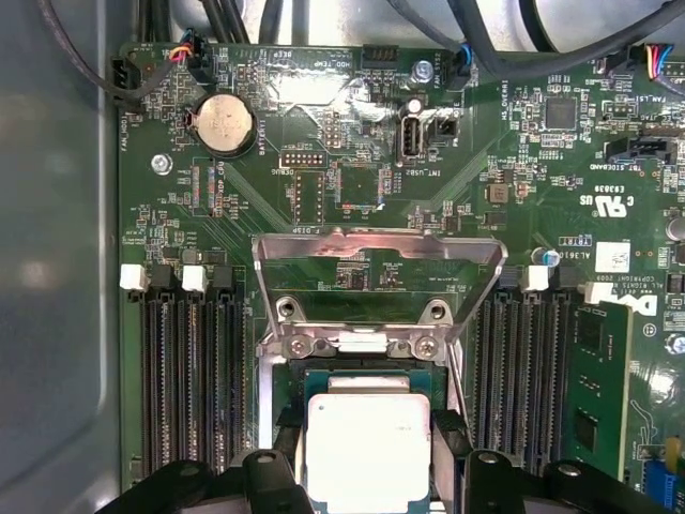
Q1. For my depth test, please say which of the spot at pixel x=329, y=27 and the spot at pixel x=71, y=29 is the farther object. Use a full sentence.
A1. Of the spot at pixel x=329, y=27 and the spot at pixel x=71, y=29, the one with the larger depth is the spot at pixel x=329, y=27.

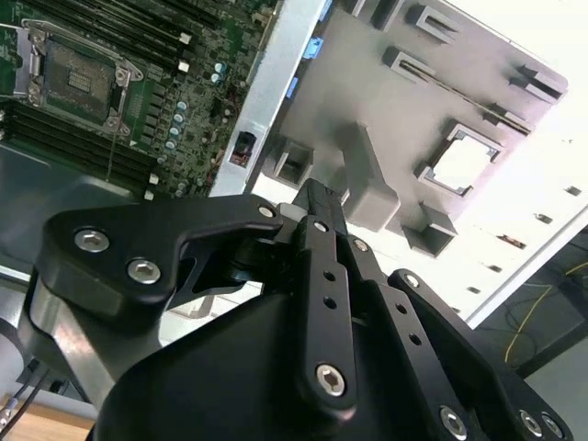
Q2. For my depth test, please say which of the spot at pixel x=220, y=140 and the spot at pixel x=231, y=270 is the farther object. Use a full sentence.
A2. Of the spot at pixel x=220, y=140 and the spot at pixel x=231, y=270, the one with the larger depth is the spot at pixel x=220, y=140.

